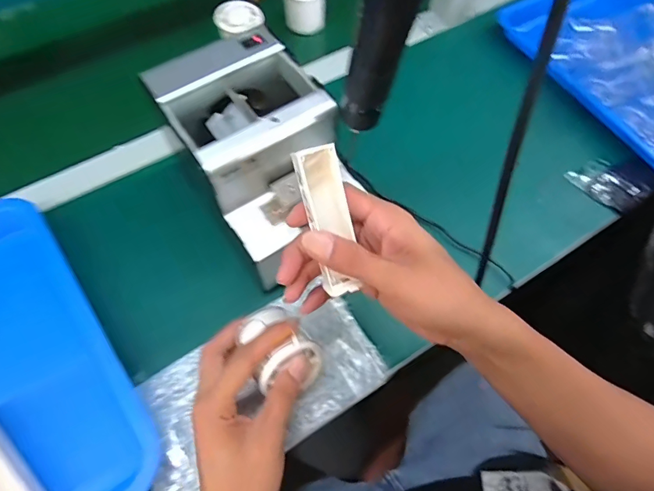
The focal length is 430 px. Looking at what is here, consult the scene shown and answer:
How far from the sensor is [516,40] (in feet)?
1.99

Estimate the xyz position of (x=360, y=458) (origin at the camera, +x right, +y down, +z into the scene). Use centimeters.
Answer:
(6.5, 41.3, 82.6)

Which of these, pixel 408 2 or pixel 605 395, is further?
pixel 605 395

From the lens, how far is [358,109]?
1.058 feet

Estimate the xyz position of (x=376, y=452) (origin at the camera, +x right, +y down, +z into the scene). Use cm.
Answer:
(9.5, 39.4, 81.0)

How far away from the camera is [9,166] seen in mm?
1010

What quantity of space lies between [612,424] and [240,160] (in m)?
0.34

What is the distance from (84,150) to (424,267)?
1.08 m

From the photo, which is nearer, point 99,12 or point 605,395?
point 605,395

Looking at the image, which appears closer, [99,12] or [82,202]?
[82,202]

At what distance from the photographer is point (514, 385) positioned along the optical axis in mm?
312

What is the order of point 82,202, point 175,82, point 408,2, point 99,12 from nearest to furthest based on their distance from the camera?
point 408,2 < point 175,82 < point 82,202 < point 99,12

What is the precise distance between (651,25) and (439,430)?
0.57 meters

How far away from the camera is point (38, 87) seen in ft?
3.29

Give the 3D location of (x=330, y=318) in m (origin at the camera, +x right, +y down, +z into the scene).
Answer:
(0.004, 0.072, 0.422)

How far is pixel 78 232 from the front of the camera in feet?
1.55

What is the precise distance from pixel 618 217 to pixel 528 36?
282 millimetres

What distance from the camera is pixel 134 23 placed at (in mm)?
1010

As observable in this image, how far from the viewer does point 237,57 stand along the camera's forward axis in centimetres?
38.3

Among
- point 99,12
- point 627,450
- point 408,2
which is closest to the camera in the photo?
point 408,2

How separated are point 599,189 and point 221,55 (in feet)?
1.44

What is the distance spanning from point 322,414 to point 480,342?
0.16 meters

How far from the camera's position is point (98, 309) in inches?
18.40
